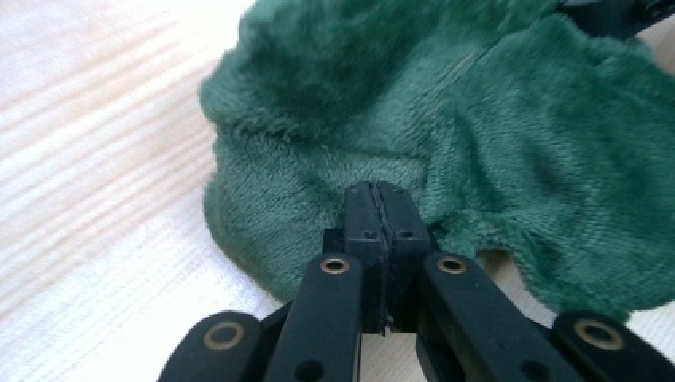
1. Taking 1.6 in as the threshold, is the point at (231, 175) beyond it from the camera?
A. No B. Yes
B
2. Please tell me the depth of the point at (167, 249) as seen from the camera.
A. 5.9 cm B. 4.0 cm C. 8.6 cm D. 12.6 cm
D
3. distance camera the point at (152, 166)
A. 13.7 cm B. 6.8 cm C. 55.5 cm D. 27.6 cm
A
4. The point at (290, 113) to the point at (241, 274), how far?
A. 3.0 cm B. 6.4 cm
B
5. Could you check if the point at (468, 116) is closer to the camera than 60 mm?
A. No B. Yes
A
